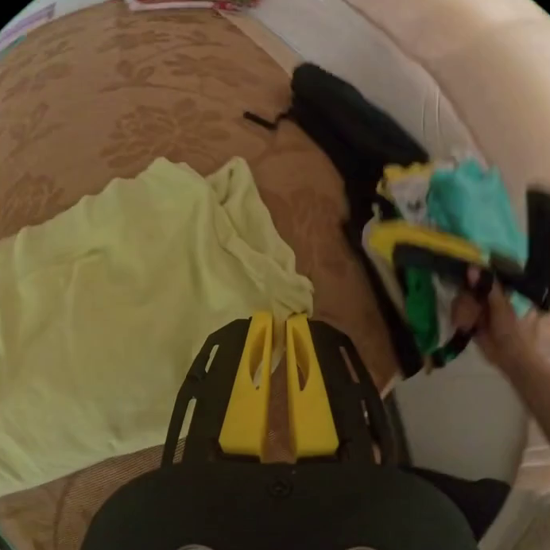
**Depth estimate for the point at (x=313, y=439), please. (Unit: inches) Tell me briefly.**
Along the camera's viewing axis, the point at (x=313, y=439) is 2.2 inches out.

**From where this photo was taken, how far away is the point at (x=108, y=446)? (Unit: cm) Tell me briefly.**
The point at (x=108, y=446) lies at roughly 11.9 centimeters from the camera.

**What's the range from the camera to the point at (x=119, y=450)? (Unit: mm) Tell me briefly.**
In this image, the depth of the point at (x=119, y=450) is roughly 122 millimeters.

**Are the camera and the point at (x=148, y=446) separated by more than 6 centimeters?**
Yes

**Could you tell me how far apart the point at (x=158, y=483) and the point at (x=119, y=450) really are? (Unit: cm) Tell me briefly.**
From the point at (x=158, y=483) to the point at (x=119, y=450) it is 15.9 centimeters.

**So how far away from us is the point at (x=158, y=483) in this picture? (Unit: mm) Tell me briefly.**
The camera sees the point at (x=158, y=483) at a depth of 36 millimeters.

